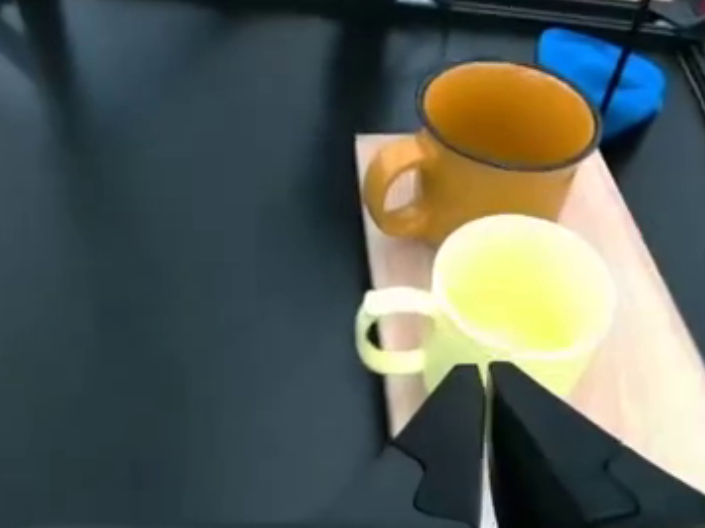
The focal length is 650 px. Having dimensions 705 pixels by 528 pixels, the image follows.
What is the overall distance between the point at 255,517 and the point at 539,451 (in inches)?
12.11

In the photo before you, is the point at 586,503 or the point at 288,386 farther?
the point at 288,386

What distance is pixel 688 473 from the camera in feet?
1.09

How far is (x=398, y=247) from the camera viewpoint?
420 mm

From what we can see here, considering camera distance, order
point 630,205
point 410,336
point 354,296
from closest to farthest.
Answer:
1. point 410,336
2. point 354,296
3. point 630,205

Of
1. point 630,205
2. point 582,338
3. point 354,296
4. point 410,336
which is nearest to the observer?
point 582,338

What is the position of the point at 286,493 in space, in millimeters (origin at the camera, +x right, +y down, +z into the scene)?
(-35, 126, 355)

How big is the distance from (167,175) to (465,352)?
1.073ft

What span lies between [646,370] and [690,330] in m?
0.09

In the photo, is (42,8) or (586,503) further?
(42,8)

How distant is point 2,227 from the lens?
480mm

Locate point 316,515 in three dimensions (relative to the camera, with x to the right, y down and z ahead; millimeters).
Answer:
(-18, 136, 348)

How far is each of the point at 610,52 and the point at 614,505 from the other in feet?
2.27

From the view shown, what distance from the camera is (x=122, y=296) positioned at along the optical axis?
0.44m

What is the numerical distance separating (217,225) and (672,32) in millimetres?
544

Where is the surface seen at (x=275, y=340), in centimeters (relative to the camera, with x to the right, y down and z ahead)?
(-4.9, 5.0, 42.2)

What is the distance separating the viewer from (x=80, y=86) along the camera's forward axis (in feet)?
1.95

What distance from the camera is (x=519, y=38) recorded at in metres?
0.69

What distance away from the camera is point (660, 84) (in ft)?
1.99

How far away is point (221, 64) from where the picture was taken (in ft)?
2.06

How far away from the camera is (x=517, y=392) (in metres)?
0.09

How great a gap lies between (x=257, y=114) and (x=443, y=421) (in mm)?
531

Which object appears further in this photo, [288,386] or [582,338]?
[288,386]
